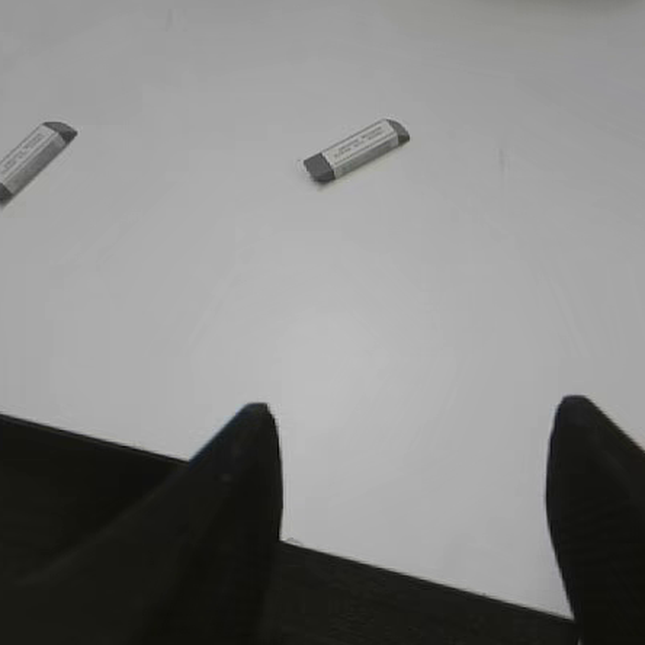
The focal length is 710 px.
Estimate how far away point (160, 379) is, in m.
0.360
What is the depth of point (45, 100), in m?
0.448
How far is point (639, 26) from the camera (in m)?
0.454
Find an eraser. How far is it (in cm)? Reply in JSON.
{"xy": [387, 134], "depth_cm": 41.3}
